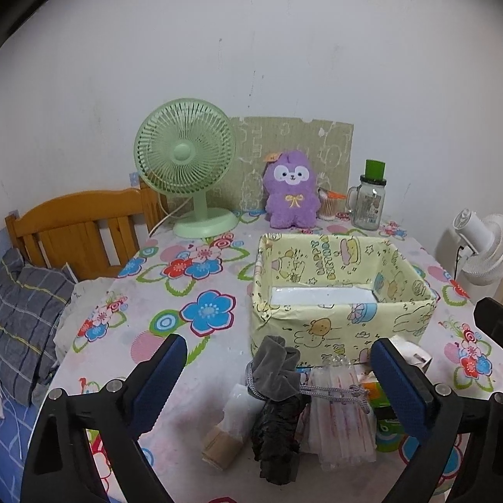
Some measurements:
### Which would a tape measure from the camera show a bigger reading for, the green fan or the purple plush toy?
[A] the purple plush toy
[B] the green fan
[A]

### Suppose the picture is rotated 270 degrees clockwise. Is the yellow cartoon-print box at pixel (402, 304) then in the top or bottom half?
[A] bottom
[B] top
[B]

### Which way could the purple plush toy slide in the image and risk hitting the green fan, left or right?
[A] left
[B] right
[A]

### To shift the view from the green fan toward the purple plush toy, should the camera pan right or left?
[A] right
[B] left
[A]

